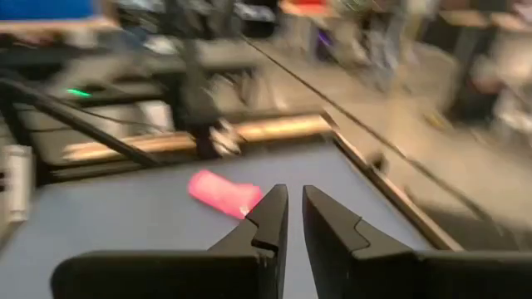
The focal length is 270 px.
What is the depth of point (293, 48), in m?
4.68
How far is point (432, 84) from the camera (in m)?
3.56
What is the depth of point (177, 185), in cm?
68.7
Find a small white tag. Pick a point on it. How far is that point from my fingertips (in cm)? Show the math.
Where the fingertips would meet: pixel (293, 196), depth ~ 10.9 cm
Small white tag: pixel (17, 156), depth ~ 60.1 cm
Ahead = object depth - fingertip depth = 60.1 - 10.9 = 49.2 cm
Right of the fingertips ~ -57.5 cm
Down from the fingertips ~ -0.5 cm
Distance = sqrt(ahead**2 + right**2 + down**2) = sqrt(49.2**2 + (-57.5)**2 + (-0.5)**2) = 75.7 cm
